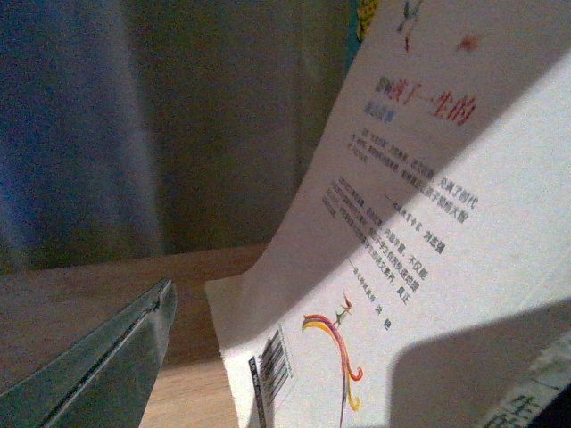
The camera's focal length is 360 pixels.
Weighing the spot at (273,94) against the spot at (359,415) for camera distance, the nearer is the spot at (359,415).
